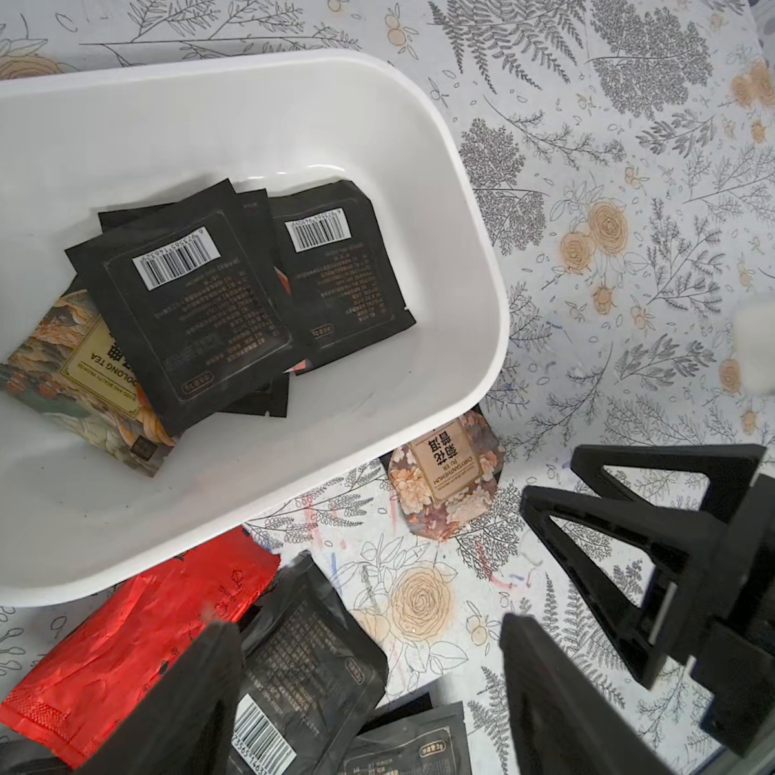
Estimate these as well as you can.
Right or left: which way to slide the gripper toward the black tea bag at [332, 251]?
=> Left, that's it.
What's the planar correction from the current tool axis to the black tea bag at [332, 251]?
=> Shift 1.6 centimetres left and 4.4 centimetres up.
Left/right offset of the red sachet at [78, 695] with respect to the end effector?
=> 10.9 centimetres left, approximately.
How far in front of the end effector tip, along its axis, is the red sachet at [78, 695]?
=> Looks like 3.7 centimetres.
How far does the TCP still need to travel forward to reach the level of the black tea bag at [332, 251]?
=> 18.4 centimetres.
